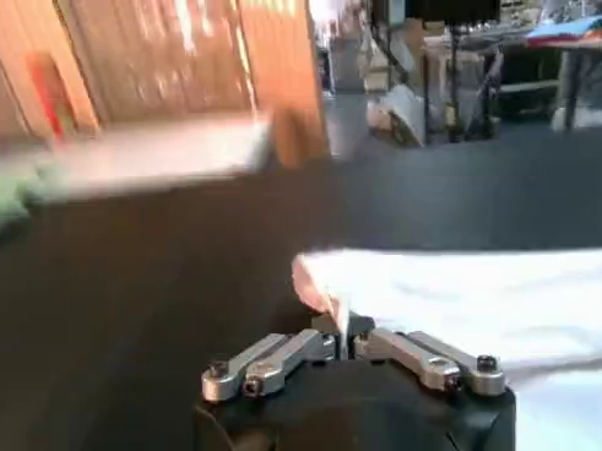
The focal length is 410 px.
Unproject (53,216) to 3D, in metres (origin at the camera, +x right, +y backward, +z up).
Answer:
(-0.337, -0.567, 0.012)

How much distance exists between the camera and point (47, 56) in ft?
3.564

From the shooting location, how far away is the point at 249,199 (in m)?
0.516

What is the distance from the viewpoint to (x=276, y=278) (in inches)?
13.56

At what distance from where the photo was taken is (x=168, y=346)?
0.945 ft

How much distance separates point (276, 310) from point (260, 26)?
101.5cm

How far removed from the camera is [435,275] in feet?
1.006

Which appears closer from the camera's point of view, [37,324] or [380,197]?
[37,324]

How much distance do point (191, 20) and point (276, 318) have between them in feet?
3.897

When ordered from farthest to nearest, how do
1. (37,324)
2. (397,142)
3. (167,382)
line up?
(397,142) → (37,324) → (167,382)

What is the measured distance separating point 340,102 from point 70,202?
5.347 metres

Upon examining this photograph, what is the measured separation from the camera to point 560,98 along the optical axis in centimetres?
355.9

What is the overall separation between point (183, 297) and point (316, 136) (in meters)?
0.778

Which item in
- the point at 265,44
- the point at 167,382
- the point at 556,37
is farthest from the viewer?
the point at 556,37

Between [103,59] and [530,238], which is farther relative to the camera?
[103,59]

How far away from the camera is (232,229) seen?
1.460ft

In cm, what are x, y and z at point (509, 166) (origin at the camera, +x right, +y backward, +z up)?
(25.8, -48.6, 7.3)

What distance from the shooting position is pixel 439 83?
130.51 inches

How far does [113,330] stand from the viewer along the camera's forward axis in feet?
1.031

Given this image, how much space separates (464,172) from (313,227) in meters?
0.211

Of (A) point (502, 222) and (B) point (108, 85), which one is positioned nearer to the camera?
(A) point (502, 222)

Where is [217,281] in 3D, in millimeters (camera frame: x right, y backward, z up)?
(-72, -355, -48)

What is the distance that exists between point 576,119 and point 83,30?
2783 millimetres
